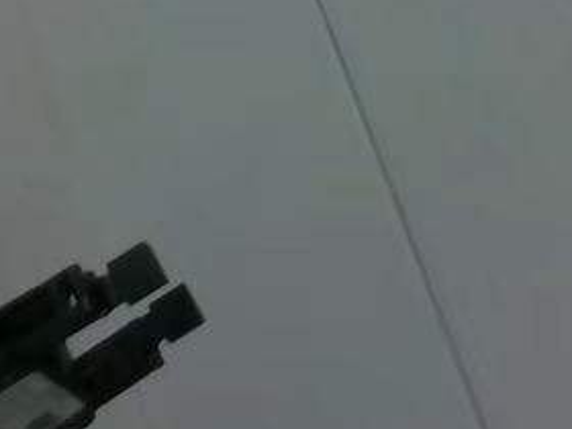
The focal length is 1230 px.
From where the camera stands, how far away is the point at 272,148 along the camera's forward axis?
0.744 meters

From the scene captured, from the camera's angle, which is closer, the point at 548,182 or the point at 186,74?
the point at 548,182

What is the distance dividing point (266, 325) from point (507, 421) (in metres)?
0.194

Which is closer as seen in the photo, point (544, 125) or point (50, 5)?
point (544, 125)

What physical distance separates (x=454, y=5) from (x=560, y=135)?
0.097 metres

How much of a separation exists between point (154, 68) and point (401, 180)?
260 millimetres

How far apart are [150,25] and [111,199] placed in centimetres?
13.1

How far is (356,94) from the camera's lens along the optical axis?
0.683m

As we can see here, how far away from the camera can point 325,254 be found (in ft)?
2.311

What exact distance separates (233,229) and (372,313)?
0.137 metres

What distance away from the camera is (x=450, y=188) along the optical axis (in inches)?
24.66

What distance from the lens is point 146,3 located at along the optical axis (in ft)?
2.811

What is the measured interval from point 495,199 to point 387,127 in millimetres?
87

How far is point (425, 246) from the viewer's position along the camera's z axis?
640mm

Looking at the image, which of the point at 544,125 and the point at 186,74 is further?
the point at 186,74

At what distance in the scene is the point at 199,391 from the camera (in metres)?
0.809

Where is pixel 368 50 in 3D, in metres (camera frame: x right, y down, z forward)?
(0.046, -0.091, 0.675)

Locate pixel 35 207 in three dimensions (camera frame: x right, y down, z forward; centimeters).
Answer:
(-19.9, -0.6, 99.3)

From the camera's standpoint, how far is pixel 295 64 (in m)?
0.725

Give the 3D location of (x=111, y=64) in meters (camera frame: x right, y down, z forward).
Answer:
(-0.127, -0.109, 0.896)

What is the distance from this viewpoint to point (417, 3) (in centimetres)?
64.3
